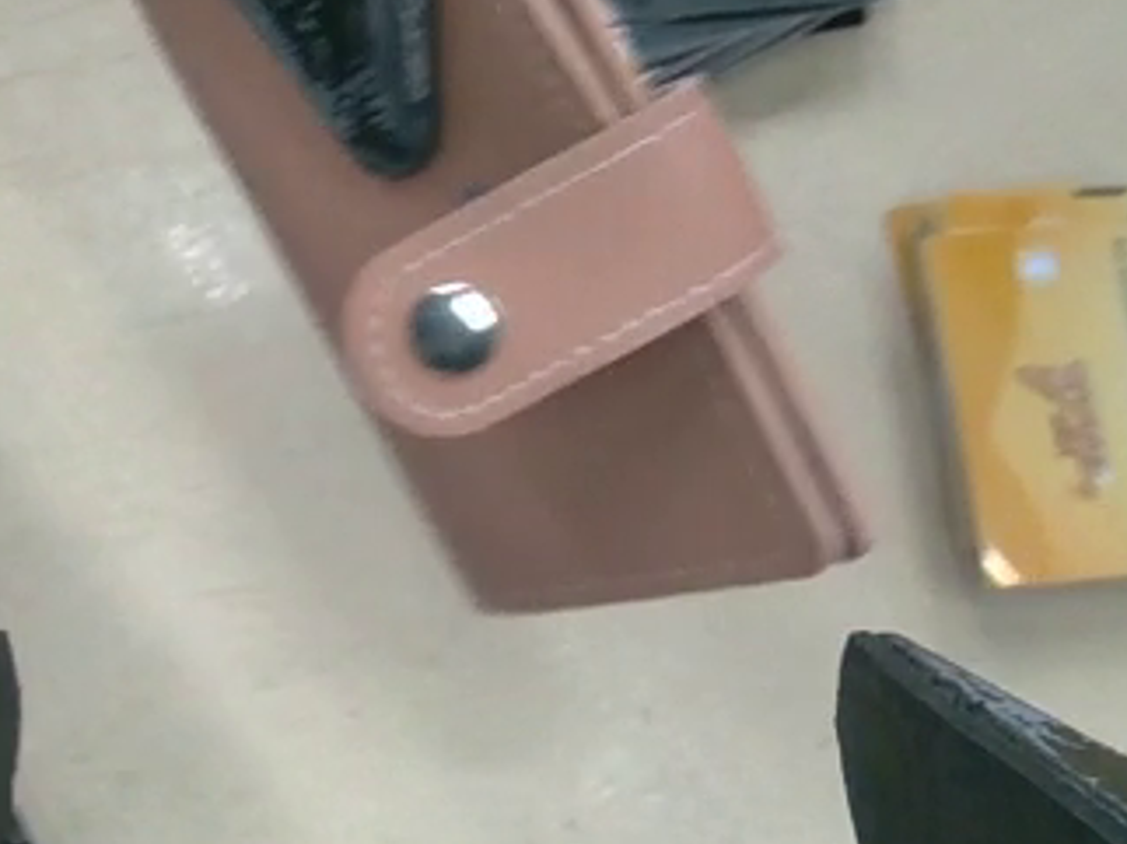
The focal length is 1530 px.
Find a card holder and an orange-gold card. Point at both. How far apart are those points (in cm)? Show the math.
Card holder: pixel (523, 278), depth ≈ 15.5 cm
Orange-gold card: pixel (1041, 271), depth ≈ 36.1 cm
Difference across the image ≈ 13.6 cm
Depth difference = 36.1 - 15.5 = 20.6 cm
Straight-line distance = sqrt(difference across the image^2 + depth difference^2) = sqrt(13.6^2 + 20.6^2) = 24.7 cm
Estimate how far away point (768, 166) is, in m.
0.40
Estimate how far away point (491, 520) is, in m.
0.21
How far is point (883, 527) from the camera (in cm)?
37.5
